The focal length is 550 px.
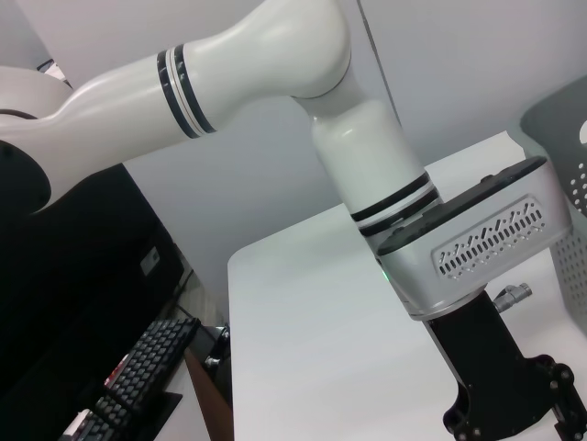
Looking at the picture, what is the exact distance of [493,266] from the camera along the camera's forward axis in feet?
1.072

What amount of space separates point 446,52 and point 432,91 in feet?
0.181

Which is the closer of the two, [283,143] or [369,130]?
[369,130]

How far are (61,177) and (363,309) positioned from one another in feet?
1.152

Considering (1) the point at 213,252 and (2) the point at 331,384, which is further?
(1) the point at 213,252

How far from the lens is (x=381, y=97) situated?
0.790 m

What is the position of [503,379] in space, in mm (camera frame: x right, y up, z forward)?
(129, -98, 352)

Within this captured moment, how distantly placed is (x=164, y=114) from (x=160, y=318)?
801 millimetres

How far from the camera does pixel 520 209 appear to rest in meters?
0.320

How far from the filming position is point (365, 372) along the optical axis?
1.768 feet

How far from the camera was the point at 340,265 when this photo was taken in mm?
691

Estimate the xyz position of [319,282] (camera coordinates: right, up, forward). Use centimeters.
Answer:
(2.5, -7.2, 68.2)

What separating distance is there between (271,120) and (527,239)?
529mm

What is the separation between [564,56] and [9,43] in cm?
320.5

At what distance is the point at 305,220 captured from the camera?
81.6cm

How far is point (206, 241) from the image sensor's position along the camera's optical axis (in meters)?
0.909

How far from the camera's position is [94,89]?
37.0 centimetres

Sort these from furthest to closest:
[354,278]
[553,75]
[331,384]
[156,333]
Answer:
1. [156,333]
2. [553,75]
3. [354,278]
4. [331,384]

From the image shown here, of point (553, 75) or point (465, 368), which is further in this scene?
point (553, 75)

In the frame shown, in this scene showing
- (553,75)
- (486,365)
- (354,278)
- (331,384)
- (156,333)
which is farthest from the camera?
(156,333)

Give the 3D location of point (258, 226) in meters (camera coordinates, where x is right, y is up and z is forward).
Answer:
(-0.067, -0.004, 0.900)

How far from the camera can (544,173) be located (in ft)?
1.048

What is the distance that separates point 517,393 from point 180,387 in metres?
0.701
